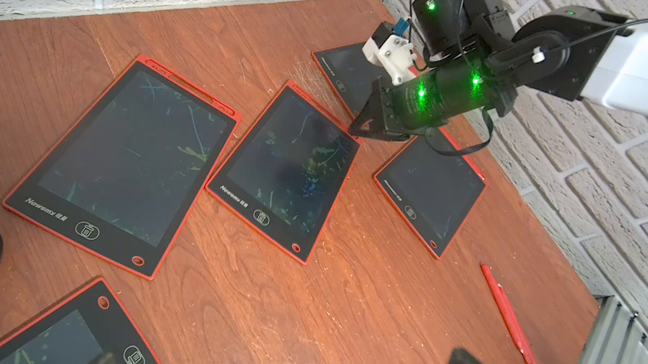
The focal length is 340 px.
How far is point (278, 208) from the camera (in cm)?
40.2
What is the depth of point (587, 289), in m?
0.583
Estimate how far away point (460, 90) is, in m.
0.364
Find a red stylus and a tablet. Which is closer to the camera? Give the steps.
Red stylus: at (519, 339), depth: about 46.5 cm
Tablet: at (110, 191), depth: about 33.4 cm
Depths: 33.4 < 46.5
Closer to the camera: tablet
